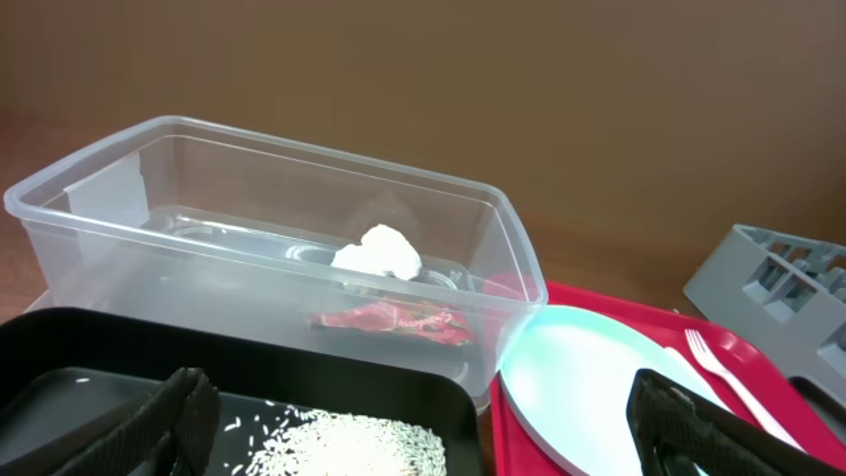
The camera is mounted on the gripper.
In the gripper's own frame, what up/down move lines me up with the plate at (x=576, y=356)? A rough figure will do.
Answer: Move 190 mm down.
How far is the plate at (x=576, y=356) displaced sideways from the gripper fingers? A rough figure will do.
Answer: It comes to 136 mm right.
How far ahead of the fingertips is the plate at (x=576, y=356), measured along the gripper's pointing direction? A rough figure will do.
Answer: 227 mm along the approach axis.
